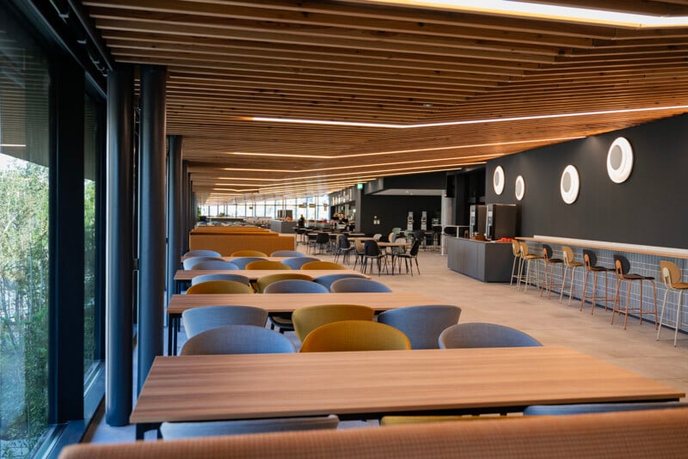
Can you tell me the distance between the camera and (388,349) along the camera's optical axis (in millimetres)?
2811

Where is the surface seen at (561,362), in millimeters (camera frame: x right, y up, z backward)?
(955, -584, -2439)

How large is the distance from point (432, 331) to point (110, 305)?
2.32 metres

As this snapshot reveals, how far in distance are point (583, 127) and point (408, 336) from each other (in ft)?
21.6

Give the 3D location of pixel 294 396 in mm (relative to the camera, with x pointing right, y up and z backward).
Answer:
(-169, -573, -1901)

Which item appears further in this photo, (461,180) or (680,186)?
(461,180)

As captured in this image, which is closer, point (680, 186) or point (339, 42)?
point (339, 42)

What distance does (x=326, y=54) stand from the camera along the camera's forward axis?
4137 millimetres

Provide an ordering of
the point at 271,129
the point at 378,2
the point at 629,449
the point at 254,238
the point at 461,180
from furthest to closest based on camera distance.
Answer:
the point at 461,180 > the point at 254,238 > the point at 271,129 > the point at 378,2 > the point at 629,449

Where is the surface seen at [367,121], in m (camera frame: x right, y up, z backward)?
(0.30, 1.37, -7.04)

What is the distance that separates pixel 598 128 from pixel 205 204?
151ft

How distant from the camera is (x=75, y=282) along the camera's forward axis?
3.55 metres

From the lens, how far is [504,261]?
12.0 metres

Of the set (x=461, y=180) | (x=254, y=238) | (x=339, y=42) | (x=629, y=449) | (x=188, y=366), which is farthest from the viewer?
(x=461, y=180)

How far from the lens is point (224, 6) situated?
3289 mm

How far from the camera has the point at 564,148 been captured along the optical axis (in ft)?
36.2

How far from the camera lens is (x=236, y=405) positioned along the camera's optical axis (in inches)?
71.2

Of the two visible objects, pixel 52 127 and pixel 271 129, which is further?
pixel 271 129

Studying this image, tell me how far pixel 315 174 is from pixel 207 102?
447 inches

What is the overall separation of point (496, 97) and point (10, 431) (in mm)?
5124

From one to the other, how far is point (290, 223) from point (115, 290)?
18.4 metres

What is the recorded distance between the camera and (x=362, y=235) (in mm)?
20031

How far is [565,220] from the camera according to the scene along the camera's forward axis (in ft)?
36.3
